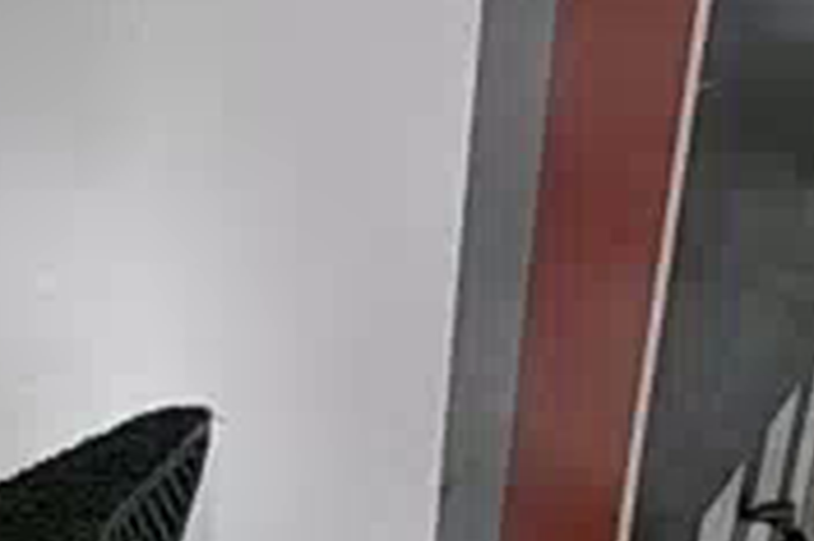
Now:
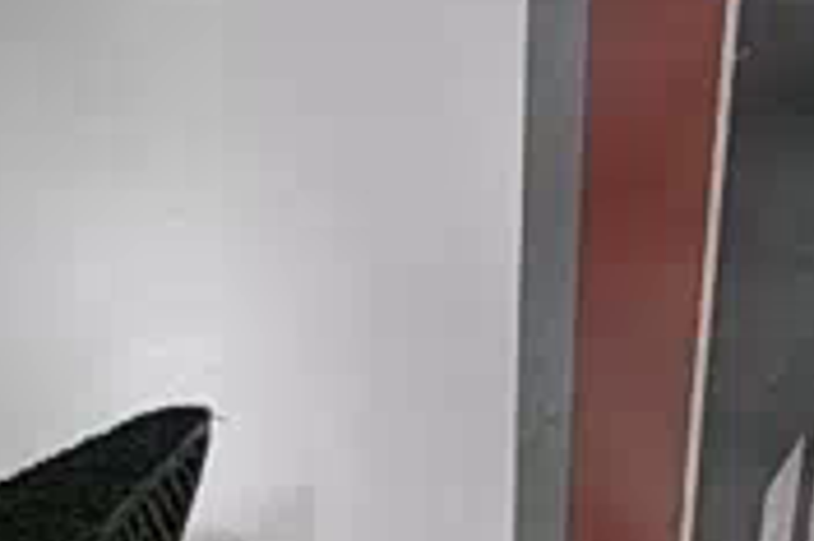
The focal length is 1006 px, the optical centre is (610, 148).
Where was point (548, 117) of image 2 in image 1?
[507, 138]
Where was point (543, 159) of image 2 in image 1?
[500, 179]
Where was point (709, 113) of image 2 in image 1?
[670, 140]
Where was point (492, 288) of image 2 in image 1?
[425, 345]
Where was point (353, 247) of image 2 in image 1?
[288, 308]
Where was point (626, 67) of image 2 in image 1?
[589, 91]
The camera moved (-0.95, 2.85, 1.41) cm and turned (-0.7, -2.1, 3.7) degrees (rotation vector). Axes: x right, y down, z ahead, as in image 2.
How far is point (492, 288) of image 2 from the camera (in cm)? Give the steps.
Same point in image 1: (425, 345)
Lens distortion: small
Corrected for the turn = (425, 345) rotated by (0.7, 2.1, -3.7) degrees = (476, 341)
Shift in y = 341 - 288 = 53 px
Pixels from centre = 341 - 148 = 193 px
Depth = (focal length * move down - pixels from centre * move ahead) / shift = (1006 * 2.85 - 193 * 1.41) / 53 = (2867.1 - 272.13) / 53 = 2594.97 / 53 = 49.0 cm
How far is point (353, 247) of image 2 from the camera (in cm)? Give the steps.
Same point in image 1: (288, 308)
Lens distortion: small
Corrected for the turn = (288, 308) rotated by (0.7, 2.1, -3.7) degrees = (339, 313)
Shift in y = 313 - 247 = 66 px
Pixels from centre = 313 - 148 = 165 px
Depth = (focal length * move down - pixels from centre * move ahead) / shift = (1006 * 2.85 - 165 * 1.41) / 66 = (2867.1 - 232.65) / 66 = 2634.45 / 66 = 39.9 cm
